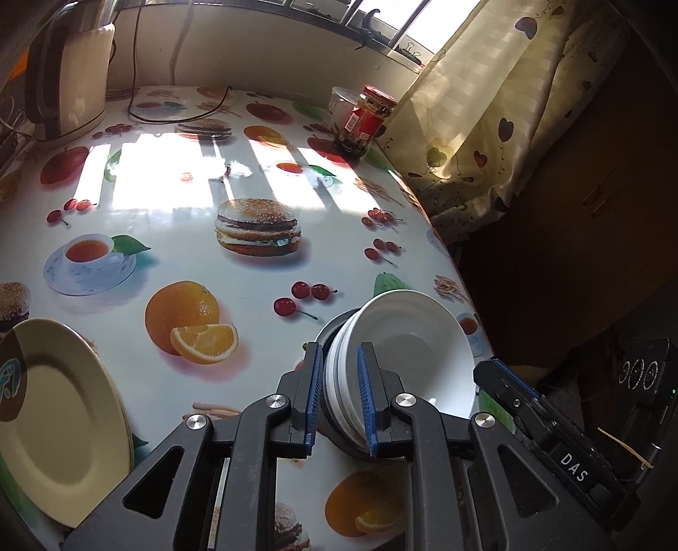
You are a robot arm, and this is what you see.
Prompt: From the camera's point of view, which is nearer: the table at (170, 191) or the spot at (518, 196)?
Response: table at (170, 191)

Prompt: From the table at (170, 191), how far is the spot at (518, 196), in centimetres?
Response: 107.7

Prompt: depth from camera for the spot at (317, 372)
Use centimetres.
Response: 9.7

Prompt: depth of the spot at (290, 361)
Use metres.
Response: 0.206

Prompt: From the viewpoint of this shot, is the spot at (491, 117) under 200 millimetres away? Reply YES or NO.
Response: NO.

